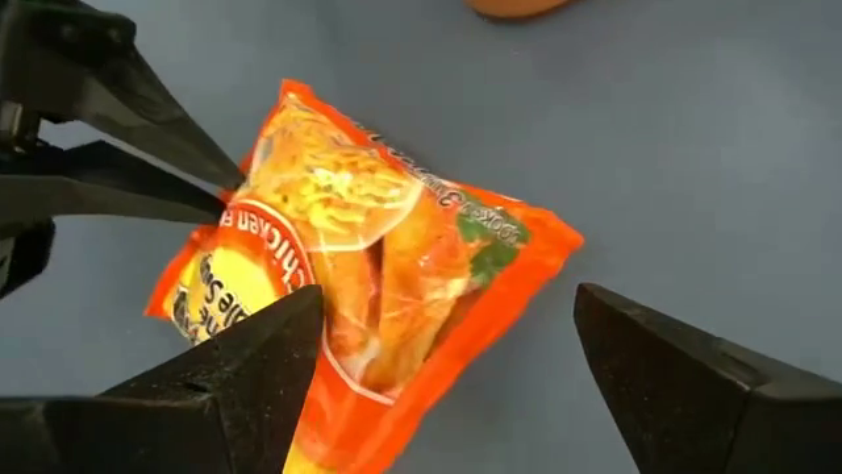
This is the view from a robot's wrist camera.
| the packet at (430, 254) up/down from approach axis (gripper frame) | up by 0.01 meters |
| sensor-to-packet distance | 0.11 meters |
